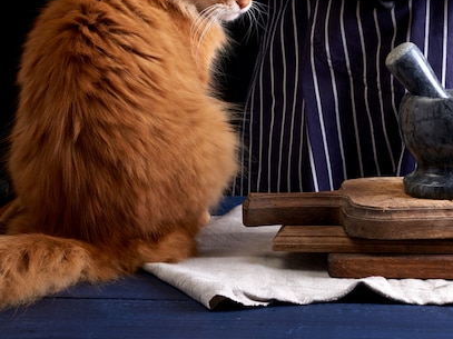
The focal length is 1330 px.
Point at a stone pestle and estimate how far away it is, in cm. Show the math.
Position in the image: (414, 71)
Endpoints: (393, 49), (440, 97)
Size in pixels = sqrt((440 - 393)^2 + (97 - 49)^2) = 67 px
True size: about 7.4 cm
Distance = focal length * true size / size in pixels = 1330 * 7.4 / 67 = 146.9 cm
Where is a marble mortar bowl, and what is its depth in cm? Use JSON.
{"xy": [449, 143], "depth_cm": 145.1}
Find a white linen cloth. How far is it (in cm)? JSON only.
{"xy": [309, 278], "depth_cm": 144.1}
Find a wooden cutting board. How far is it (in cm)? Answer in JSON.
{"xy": [423, 215], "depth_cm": 142.4}
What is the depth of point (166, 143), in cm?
151.7
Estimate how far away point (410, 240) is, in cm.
144.0
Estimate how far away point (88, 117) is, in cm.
150.4
